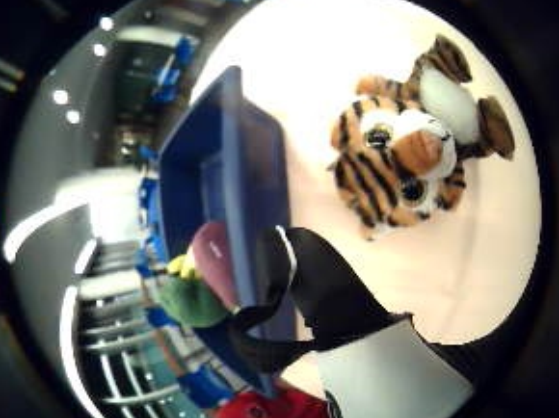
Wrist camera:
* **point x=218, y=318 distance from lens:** 21.9 centimeters
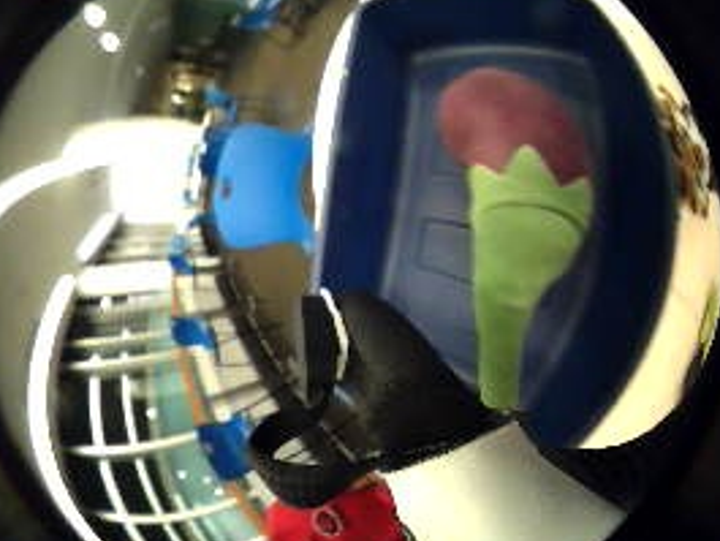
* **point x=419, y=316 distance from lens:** 24.2 centimeters
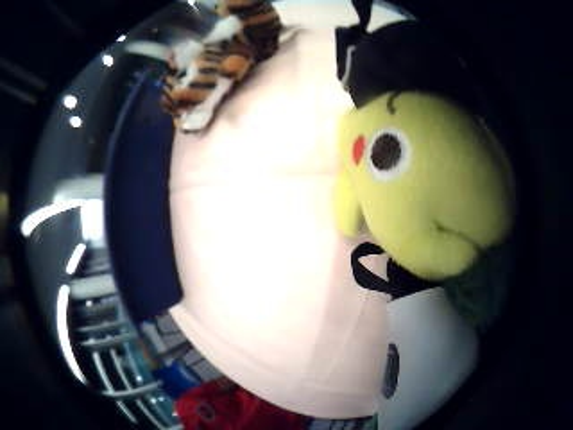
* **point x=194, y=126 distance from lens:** 12.0 centimeters
